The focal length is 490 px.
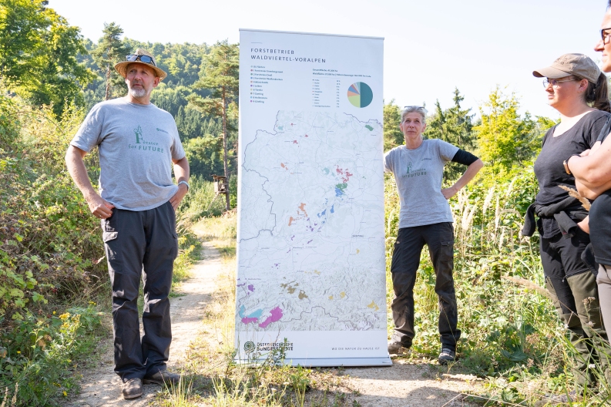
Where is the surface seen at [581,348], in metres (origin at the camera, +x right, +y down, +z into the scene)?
(1.48, 0.78, 2.67)

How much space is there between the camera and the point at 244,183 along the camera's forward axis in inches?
146

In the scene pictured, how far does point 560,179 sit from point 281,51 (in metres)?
2.22

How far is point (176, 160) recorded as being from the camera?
372 cm

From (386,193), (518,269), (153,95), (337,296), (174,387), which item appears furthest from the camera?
(153,95)

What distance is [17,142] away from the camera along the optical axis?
5910mm

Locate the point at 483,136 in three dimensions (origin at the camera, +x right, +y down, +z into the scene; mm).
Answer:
(7822, -2969, 21712)

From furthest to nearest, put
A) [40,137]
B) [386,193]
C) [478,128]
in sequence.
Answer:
[478,128] → [386,193] → [40,137]

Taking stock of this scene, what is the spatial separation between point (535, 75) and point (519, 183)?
8.19 ft

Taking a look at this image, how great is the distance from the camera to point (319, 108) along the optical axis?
3.86 m

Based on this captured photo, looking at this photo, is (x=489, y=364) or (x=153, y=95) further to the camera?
(x=153, y=95)

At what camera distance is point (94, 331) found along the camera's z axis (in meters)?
4.57

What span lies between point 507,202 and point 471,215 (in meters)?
0.37

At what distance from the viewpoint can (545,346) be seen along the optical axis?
3.41 m

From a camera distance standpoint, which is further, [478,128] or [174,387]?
[478,128]

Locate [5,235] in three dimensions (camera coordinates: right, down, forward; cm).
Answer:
(-254, 27, 410)

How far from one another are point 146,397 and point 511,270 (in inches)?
130

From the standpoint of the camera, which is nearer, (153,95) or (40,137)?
(40,137)

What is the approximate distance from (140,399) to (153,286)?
0.71 metres

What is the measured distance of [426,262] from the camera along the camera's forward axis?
5.20 metres

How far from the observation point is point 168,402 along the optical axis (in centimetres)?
283

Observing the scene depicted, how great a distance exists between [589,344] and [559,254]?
53cm

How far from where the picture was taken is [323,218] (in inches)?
150
